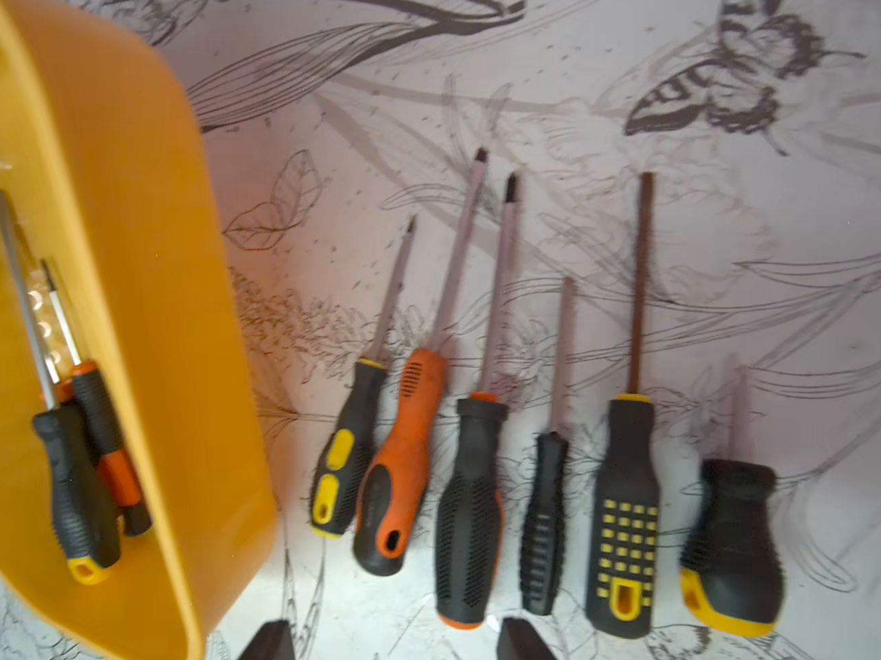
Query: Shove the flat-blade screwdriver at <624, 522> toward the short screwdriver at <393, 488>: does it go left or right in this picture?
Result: left
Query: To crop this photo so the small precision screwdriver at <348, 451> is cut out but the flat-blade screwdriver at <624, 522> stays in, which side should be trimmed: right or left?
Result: left
